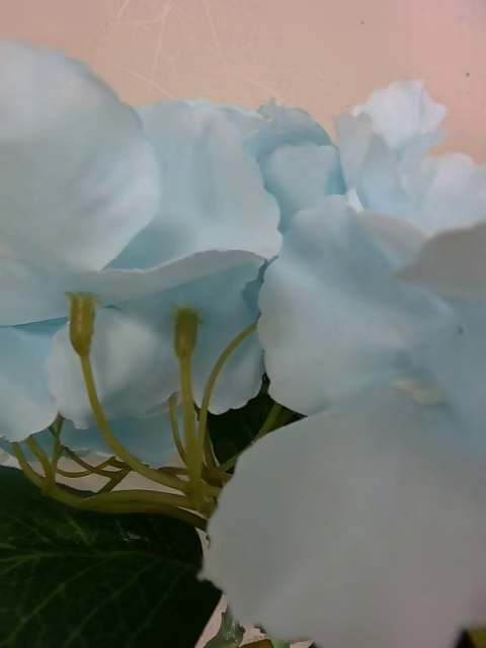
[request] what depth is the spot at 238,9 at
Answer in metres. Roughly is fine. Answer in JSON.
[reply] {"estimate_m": 0.12}
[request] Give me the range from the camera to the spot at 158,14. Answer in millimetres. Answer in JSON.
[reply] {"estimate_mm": 122}
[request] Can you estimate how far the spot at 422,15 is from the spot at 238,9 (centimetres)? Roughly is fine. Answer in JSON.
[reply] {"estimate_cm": 6}
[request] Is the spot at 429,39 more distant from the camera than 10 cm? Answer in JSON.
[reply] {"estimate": true}
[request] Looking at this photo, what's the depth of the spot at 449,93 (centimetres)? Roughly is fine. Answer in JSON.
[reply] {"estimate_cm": 12}
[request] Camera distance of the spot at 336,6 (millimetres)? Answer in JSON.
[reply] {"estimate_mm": 121}
